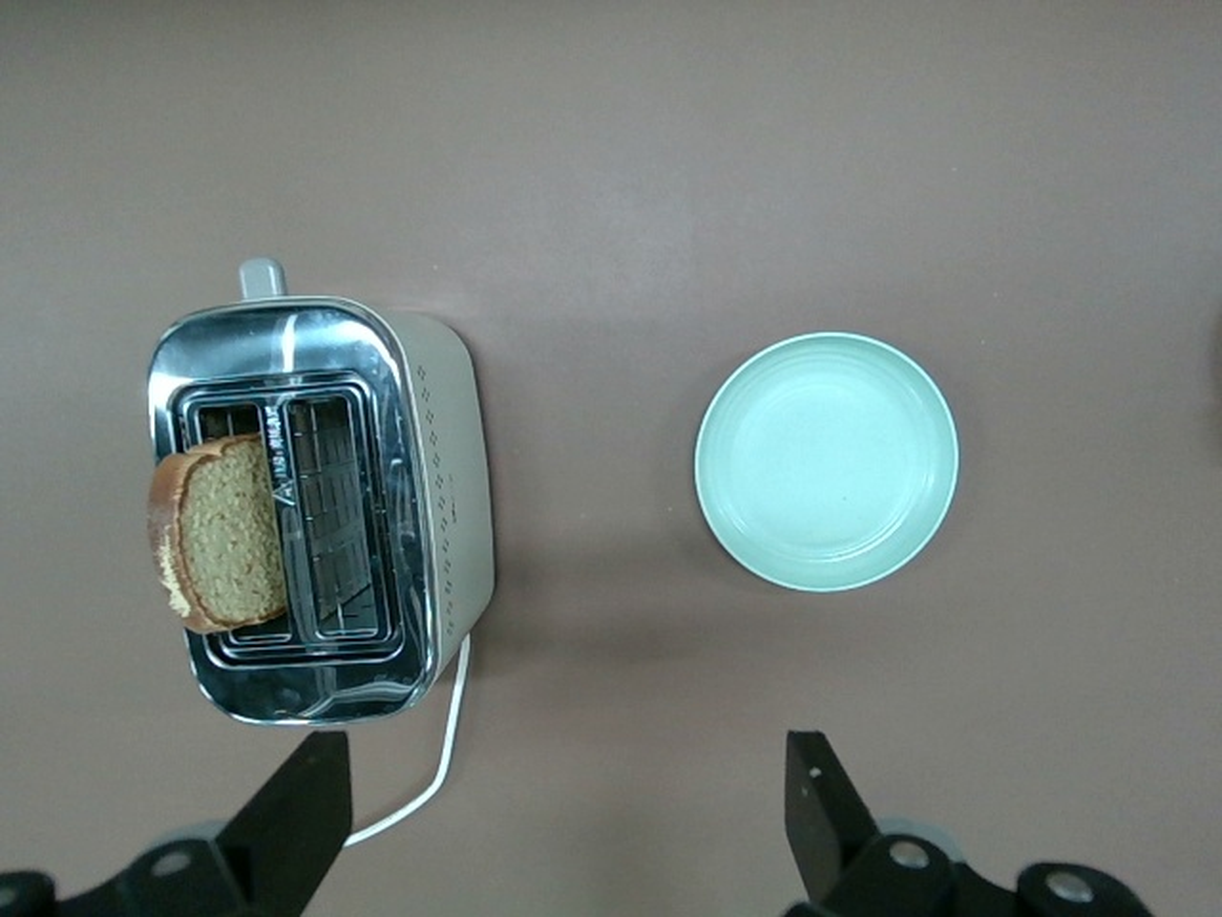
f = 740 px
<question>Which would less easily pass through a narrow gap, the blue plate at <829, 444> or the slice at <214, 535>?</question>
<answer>the blue plate</answer>
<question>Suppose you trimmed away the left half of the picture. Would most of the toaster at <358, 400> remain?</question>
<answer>no</answer>
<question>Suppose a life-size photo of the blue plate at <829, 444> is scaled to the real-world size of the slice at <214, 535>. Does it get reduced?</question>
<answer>yes</answer>
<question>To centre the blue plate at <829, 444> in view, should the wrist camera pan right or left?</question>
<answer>right</answer>
